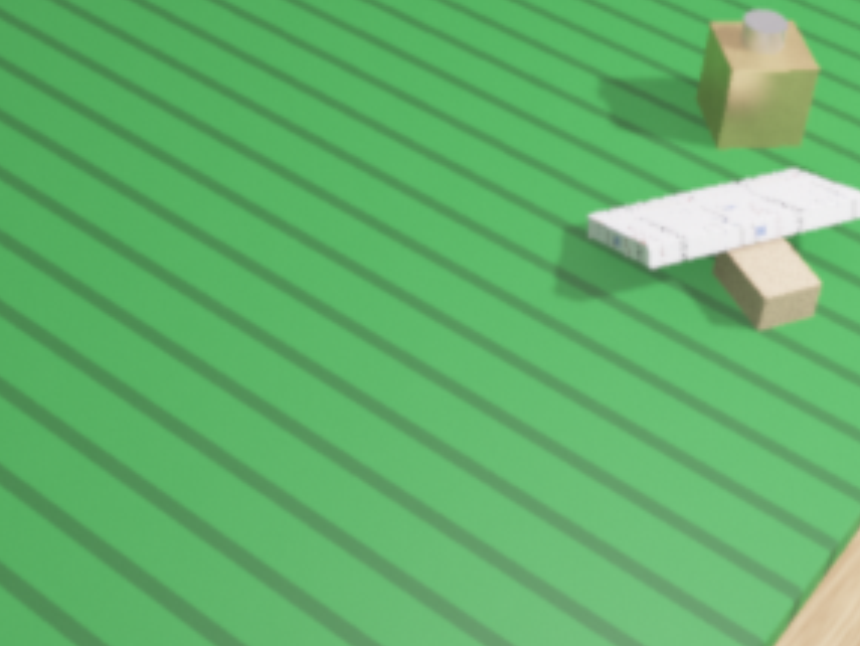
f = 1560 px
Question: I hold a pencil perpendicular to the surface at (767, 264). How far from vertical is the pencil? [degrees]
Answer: 0

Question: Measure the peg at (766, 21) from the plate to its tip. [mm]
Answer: 19

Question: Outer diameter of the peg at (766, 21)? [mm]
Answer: 33

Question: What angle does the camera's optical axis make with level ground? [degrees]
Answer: 43

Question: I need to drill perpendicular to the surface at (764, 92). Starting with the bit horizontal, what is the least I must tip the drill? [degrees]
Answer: 0

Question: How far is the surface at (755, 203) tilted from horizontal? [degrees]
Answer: 24

